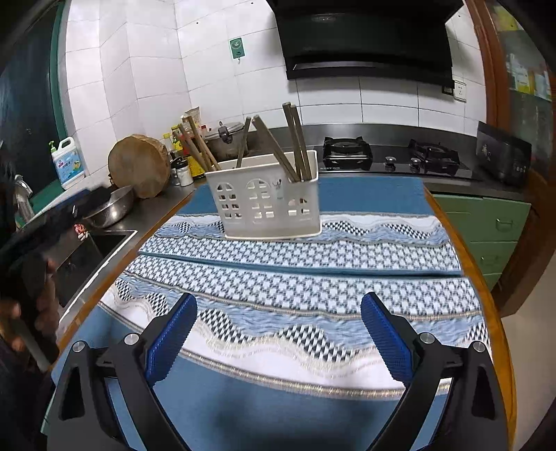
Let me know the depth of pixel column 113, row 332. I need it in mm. Around 261 mm
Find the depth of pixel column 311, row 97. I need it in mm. Around 937 mm
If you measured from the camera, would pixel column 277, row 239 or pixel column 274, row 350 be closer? Pixel column 274, row 350
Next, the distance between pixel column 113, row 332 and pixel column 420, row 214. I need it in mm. Around 635 mm
